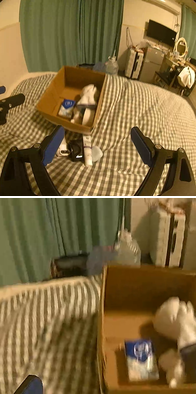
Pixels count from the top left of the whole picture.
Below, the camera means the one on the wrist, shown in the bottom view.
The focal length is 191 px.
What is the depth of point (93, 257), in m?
1.781
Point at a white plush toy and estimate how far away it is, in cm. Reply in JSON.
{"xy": [184, 328], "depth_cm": 29.2}
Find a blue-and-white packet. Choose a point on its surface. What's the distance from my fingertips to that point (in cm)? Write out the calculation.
Where the fingertips would meet: at (119, 373), depth ~ 13.1 cm
Blue-and-white packet: at (141, 364), depth ~ 31.2 cm
Ahead = object depth - fingertip depth = 31.2 - 13.1 = 18.1 cm
Right of the fingertips ~ 3.6 cm
Down from the fingertips ~ 3.3 cm
Distance = sqrt(ahead**2 + right**2 + down**2) = sqrt(18.1**2 + 3.6**2 + 3.3**2) = 18.7 cm
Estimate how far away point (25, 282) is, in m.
1.385
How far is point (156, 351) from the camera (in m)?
0.345
